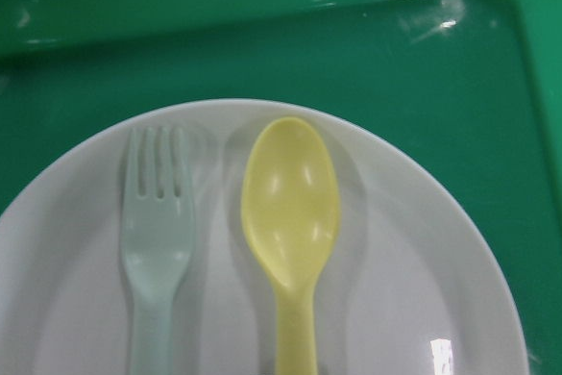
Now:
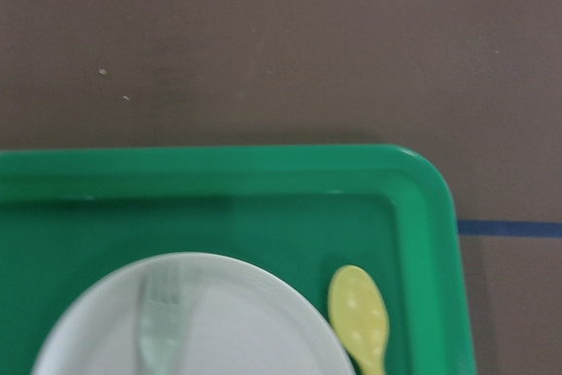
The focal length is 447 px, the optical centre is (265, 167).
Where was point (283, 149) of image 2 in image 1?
out of view
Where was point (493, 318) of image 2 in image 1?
out of view
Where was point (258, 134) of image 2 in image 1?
out of view
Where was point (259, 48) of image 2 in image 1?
out of view
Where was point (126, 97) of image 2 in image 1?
out of view
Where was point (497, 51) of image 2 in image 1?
out of view
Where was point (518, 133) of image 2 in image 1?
out of view
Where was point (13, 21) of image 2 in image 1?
out of view
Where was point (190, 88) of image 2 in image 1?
out of view
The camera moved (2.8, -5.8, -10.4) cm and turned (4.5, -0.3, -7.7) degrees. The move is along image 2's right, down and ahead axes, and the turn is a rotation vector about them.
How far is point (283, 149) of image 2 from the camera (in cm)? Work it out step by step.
Match in image 1: out of view, so can't triangulate
Depth ≈ 25.4 cm
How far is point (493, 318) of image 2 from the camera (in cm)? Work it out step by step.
Match in image 1: out of view, so can't triangulate
Depth ≈ 27.7 cm
